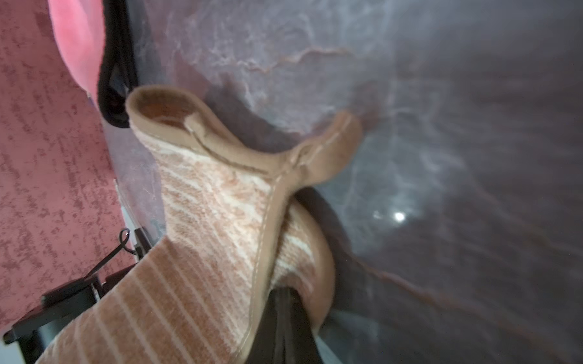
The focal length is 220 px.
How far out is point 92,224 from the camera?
0.553 metres

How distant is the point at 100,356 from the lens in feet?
0.371

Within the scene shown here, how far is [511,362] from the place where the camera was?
0.050 meters

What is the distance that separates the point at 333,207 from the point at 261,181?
0.027 metres

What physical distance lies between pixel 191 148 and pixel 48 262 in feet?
2.378

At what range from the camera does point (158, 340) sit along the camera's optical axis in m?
0.119

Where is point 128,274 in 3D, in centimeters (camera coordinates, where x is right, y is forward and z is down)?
(-11.1, 14.3, 5.9)

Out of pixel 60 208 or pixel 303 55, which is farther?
pixel 60 208

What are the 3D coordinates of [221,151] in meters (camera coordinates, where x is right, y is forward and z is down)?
(-0.028, 0.086, -0.012)

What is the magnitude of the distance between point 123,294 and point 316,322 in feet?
0.424

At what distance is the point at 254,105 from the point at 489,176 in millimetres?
74

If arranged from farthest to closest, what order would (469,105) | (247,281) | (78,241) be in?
(78,241) → (247,281) → (469,105)

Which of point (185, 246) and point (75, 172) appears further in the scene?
point (75, 172)

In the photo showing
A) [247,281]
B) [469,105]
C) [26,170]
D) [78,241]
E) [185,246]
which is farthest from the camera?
[78,241]

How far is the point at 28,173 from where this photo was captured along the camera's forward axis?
0.434 meters

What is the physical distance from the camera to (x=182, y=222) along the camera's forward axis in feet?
0.433

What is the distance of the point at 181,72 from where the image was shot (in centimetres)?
12.4

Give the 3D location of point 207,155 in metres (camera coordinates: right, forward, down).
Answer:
(-0.036, 0.091, -0.011)

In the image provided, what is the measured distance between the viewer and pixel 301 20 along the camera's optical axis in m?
0.063

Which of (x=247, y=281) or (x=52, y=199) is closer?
(x=247, y=281)

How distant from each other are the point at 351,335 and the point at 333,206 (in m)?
0.047

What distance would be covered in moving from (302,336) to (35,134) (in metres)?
0.656

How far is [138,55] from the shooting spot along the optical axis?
17.1 centimetres
